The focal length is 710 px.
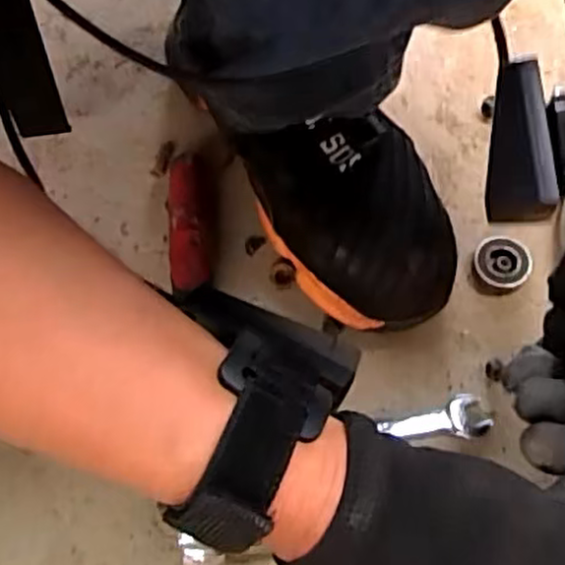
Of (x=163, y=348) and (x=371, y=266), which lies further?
(x=371, y=266)

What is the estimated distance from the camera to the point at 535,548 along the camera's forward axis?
20.7cm

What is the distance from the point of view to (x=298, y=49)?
0.288 metres

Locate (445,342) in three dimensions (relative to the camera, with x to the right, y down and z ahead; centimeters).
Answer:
(9.9, 3.6, 43.9)

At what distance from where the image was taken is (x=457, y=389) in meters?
0.424

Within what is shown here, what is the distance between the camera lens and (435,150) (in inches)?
19.27

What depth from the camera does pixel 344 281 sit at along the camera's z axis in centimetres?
40.7

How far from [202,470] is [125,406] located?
2.7cm

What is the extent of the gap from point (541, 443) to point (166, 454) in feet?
0.583

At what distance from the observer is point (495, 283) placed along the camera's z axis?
44.2 cm

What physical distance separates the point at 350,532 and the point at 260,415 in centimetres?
4.0

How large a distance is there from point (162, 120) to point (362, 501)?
0.362 metres

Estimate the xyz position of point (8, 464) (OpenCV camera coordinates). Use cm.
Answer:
(-15.7, 10.4, 40.1)

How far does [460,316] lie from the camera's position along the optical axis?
44.5 cm

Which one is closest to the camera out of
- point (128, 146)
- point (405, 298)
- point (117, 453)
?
point (117, 453)

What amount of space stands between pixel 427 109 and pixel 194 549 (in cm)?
32.7

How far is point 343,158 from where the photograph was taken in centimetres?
40.2

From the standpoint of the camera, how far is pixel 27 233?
0.632 ft

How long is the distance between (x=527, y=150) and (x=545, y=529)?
166 millimetres

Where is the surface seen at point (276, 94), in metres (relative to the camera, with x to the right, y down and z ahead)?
(-0.003, -0.096, 0.362)

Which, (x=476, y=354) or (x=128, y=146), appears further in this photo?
(x=128, y=146)

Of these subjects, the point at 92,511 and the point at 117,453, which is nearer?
the point at 117,453

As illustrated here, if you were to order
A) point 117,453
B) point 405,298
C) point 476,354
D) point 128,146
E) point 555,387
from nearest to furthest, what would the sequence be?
point 117,453
point 555,387
point 405,298
point 476,354
point 128,146
